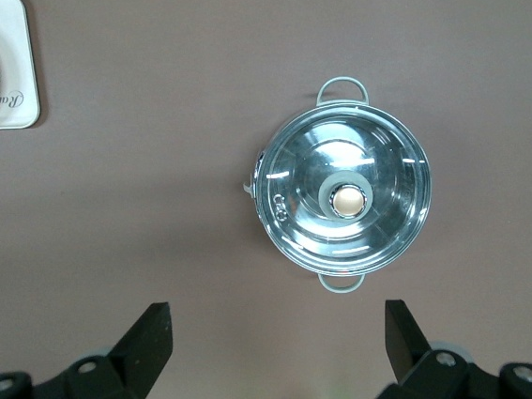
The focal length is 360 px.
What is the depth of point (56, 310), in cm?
65.8
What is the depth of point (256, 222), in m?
0.64
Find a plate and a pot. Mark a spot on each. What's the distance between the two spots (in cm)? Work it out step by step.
Plate: at (20, 102), depth: about 60.1 cm
Pot: at (339, 188), depth: about 45.0 cm
Offset in the image plane: about 53.5 cm
Depth offset = 60.1 - 45.0 = 15.1 cm
Total distance = sqrt(offset in the image plane^2 + depth offset^2) = sqrt(53.5^2 + 15.1^2) = 55.6 cm
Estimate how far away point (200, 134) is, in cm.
61.5
